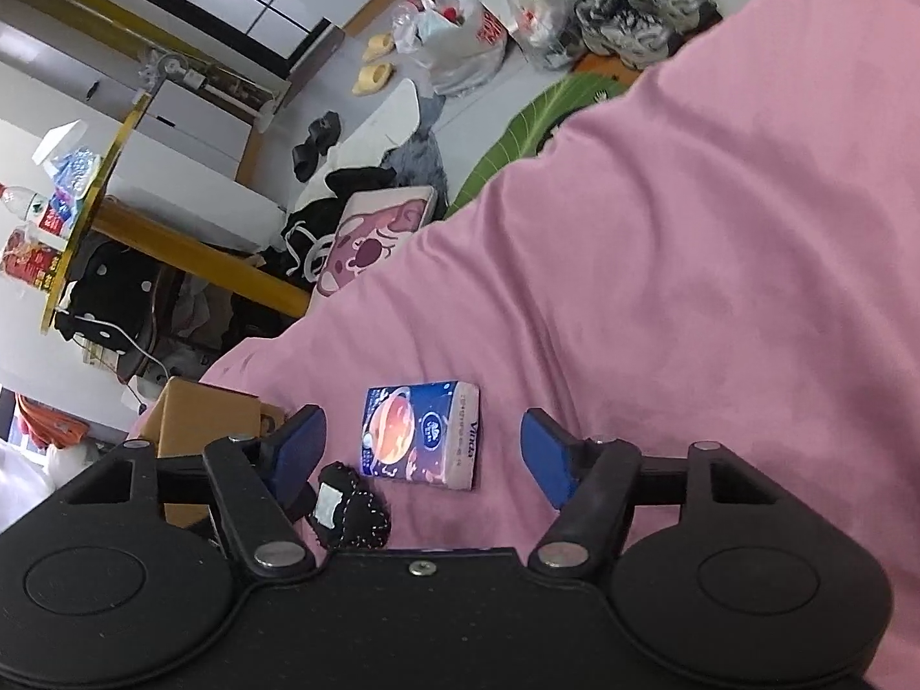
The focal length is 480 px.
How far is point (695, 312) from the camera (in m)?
0.156
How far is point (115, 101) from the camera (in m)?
2.250
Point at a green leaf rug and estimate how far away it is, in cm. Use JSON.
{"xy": [529, 130], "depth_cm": 96.7}
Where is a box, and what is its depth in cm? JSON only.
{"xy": [421, 431], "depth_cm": 22.7}
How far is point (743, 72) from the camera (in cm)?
16.1
